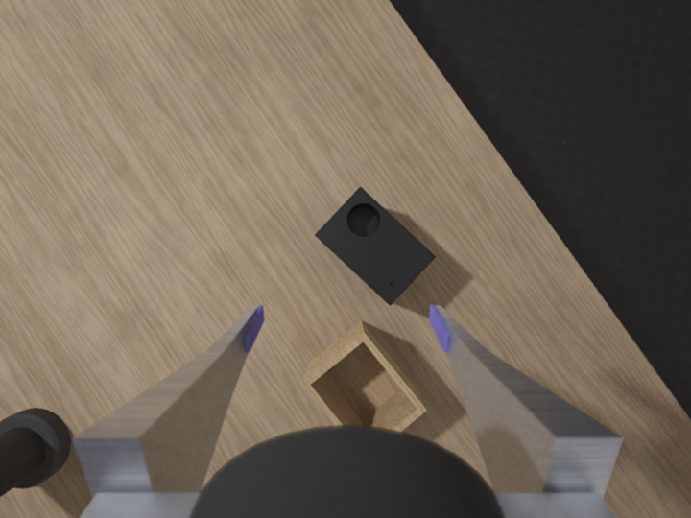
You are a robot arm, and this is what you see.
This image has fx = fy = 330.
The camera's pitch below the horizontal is 89 degrees.
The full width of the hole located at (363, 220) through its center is 3.5 cm.
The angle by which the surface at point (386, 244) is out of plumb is 90 degrees.
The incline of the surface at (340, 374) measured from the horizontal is 0 degrees.
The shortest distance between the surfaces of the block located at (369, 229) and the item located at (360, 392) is 3.8 cm.
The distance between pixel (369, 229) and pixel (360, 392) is 20.2 cm.
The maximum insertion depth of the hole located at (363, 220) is 2.7 cm.
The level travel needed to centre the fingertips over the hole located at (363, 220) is 7.1 cm.
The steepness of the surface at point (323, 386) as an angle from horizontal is 90 degrees.
